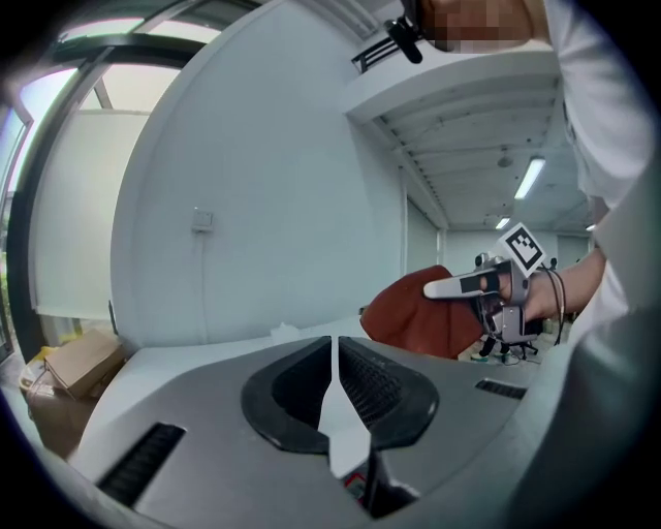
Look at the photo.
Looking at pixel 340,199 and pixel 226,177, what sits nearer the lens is pixel 226,177.
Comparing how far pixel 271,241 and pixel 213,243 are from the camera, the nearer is pixel 213,243.
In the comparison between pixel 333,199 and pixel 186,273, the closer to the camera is pixel 186,273.
